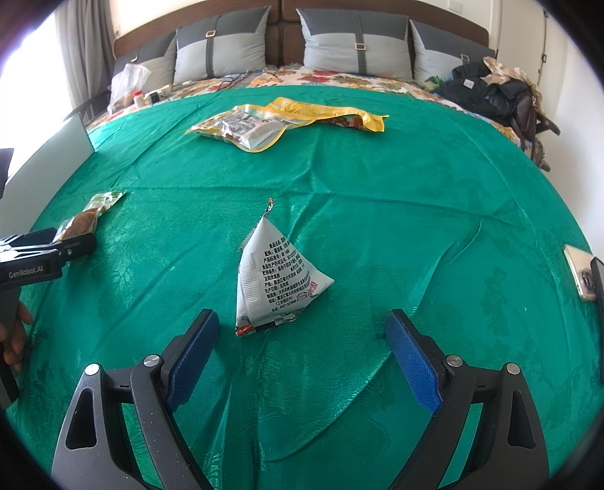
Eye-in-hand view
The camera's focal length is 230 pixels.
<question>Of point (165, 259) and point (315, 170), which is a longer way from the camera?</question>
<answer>point (315, 170)</answer>
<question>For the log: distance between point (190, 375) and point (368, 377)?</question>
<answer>0.080 meters</answer>
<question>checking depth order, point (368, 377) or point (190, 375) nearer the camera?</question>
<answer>point (190, 375)</answer>
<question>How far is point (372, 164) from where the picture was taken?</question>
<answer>0.203 meters</answer>
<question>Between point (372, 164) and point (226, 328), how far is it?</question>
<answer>0.185 meters</answer>
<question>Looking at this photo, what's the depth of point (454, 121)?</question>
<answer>0.323 meters</answer>
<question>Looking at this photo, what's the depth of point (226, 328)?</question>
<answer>0.114 meters</answer>
